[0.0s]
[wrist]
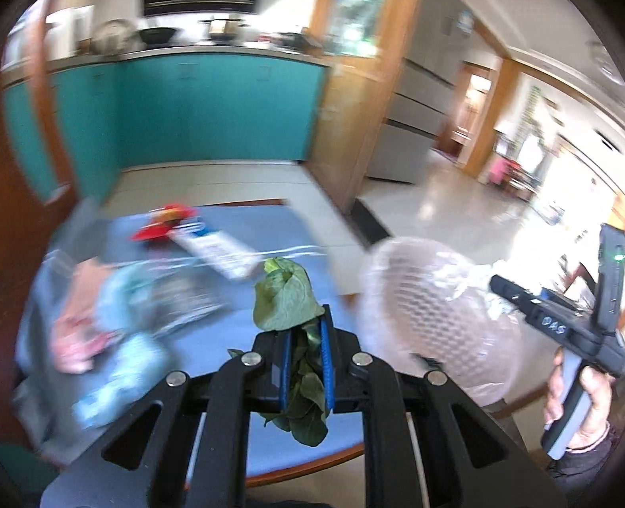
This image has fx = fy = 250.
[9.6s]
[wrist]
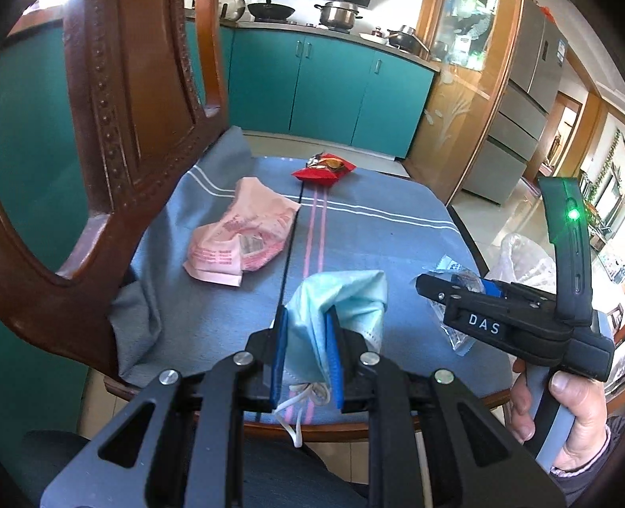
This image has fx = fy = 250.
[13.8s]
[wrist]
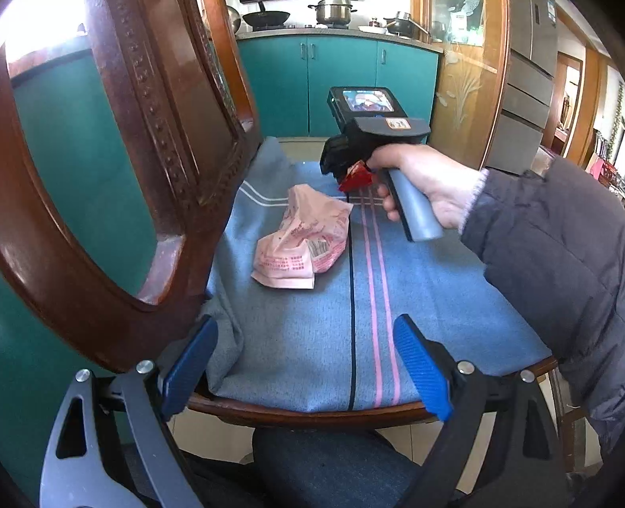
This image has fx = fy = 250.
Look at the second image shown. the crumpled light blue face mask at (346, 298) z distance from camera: 12.0 centimeters
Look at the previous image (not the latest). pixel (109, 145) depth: 11.4 centimeters
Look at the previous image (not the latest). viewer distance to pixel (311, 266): 25.7 centimeters
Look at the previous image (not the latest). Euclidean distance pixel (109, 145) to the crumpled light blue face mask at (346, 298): 18.7 centimeters
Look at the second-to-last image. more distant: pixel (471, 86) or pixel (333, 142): pixel (333, 142)
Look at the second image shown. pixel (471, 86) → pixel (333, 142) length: 99.2 centimeters
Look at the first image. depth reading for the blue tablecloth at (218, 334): 24.0 centimeters
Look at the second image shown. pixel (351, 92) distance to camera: 126.5 centimeters
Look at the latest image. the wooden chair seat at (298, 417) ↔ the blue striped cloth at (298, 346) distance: 6.4 centimeters
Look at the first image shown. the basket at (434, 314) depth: 43.3 centimeters
